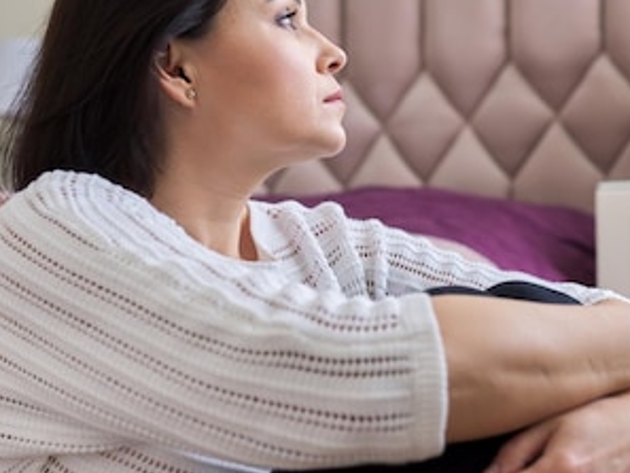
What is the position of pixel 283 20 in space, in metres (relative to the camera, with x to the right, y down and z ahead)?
(-0.03, -0.19, 1.19)

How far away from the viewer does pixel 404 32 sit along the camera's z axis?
9.85 feet

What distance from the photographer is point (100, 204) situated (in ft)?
3.29

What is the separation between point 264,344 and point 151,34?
361 millimetres

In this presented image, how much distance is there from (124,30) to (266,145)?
15 centimetres

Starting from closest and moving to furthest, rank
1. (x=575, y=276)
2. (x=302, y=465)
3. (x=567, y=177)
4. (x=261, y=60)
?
(x=302, y=465)
(x=261, y=60)
(x=575, y=276)
(x=567, y=177)

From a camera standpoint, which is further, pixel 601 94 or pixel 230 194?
pixel 601 94

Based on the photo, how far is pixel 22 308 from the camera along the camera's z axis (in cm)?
96

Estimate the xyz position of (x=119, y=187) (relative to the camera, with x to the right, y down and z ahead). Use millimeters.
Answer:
(-148, -37, 1071)

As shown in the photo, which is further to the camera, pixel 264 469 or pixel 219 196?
pixel 219 196

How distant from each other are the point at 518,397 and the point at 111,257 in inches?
11.2

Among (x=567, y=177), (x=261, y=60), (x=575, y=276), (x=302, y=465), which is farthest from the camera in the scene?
(x=567, y=177)

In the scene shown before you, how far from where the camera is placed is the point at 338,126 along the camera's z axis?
1190 mm

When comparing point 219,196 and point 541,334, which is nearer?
point 541,334

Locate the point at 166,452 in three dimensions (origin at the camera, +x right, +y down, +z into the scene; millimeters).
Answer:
(-101, 148, 963)

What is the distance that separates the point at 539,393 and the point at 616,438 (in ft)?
0.22

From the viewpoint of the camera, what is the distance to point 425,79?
2.98 meters

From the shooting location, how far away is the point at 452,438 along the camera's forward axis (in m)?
0.87

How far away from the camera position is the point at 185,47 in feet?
3.80

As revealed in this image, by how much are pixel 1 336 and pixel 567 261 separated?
59.9 inches

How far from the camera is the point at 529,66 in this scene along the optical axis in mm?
2840

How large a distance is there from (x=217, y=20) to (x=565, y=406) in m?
0.46

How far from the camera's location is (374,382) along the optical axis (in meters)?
0.85
